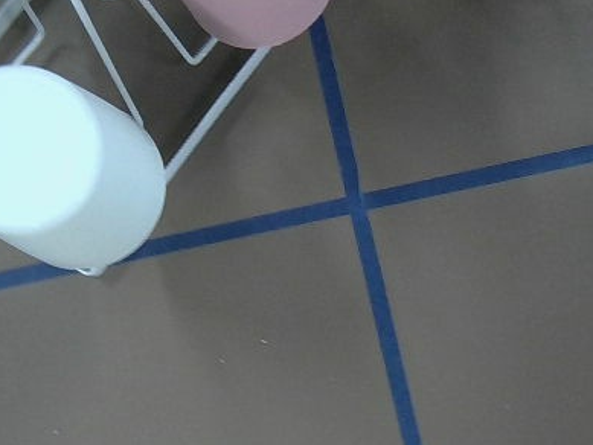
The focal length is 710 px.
Q1. Looking at this photo, what's the depth of the point at column 118, row 442? [cm]
A1. 38.0 centimetres.

Q2. what depth is the point at column 487, row 145 at
[cm]
A2. 40.2 centimetres.

Q3. Say how far the point at column 272, row 311 is from the point at column 590, row 441. [cm]
A3. 18.6 centimetres.

